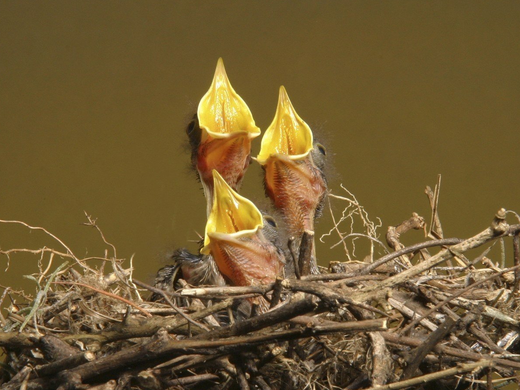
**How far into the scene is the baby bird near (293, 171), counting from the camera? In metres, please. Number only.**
0.276

